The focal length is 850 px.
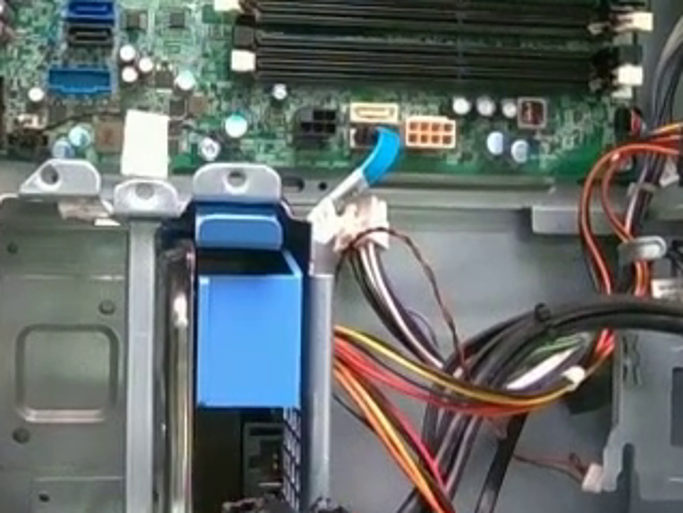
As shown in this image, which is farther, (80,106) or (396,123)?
(396,123)

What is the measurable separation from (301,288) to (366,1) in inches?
6.61

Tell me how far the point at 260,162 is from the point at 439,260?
8.1 centimetres

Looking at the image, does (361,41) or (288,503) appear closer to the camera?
(288,503)

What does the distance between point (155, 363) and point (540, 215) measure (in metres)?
0.209

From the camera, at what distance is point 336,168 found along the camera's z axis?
319 millimetres

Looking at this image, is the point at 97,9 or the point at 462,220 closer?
the point at 97,9

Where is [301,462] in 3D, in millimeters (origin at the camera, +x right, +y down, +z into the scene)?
(-9, 43, 178)

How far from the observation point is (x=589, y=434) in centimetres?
35.7

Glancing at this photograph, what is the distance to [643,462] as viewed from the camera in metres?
0.300

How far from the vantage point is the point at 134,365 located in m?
0.168

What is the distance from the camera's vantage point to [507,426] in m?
0.346

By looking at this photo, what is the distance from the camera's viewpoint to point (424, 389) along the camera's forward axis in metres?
0.265

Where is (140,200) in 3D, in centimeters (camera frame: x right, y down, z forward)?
(-3.9, -1.1, 16.2)

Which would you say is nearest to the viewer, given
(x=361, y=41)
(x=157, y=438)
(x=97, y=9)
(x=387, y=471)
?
(x=157, y=438)

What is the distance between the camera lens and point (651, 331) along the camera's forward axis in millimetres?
300

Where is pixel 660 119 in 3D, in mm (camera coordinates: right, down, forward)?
(119, -52, 335)

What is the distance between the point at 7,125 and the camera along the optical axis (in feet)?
0.952

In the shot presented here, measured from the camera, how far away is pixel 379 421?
26.5 cm

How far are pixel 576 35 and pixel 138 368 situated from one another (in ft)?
0.761

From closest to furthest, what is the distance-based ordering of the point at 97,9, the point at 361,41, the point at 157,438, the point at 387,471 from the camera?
the point at 157,438 < the point at 97,9 < the point at 361,41 < the point at 387,471

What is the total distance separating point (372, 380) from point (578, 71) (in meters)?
0.147

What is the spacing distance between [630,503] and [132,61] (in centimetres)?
25.8
